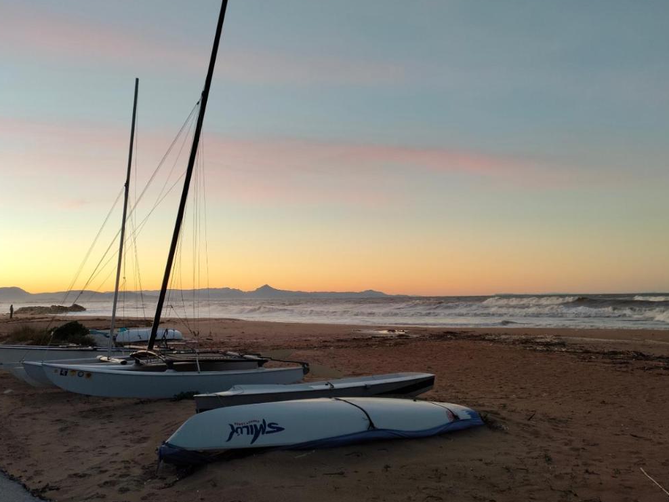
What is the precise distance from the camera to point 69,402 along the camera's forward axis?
31.2 ft

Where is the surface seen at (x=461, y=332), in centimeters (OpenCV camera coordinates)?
(590, 379, 2494)

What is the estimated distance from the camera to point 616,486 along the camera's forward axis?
532 cm

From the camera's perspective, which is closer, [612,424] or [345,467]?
[345,467]

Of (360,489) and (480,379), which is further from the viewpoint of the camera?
(480,379)

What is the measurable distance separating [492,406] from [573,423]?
1.23 m

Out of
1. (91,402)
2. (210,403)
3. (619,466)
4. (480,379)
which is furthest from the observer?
(480,379)

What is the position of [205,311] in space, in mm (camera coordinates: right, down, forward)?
(-14993, 7105, 63401)

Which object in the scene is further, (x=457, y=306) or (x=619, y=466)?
(x=457, y=306)

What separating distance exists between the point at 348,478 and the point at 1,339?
55.9ft

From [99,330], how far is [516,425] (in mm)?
19892

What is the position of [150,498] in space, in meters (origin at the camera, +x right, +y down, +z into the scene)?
(-1.67, 2.25, 4.94)

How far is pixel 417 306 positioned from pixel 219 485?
5150 centimetres

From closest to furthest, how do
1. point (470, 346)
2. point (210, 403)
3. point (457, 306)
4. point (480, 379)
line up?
point (210, 403) → point (480, 379) → point (470, 346) → point (457, 306)

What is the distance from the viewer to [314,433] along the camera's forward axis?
601 cm

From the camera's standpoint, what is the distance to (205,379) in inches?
380

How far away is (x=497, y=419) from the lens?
7.37 m

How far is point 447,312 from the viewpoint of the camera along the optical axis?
149 ft

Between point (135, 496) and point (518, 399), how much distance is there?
22.0 ft

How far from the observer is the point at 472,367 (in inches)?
534

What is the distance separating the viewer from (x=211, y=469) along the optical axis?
17.7ft

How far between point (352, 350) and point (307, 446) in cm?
1213

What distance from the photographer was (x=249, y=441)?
228 inches
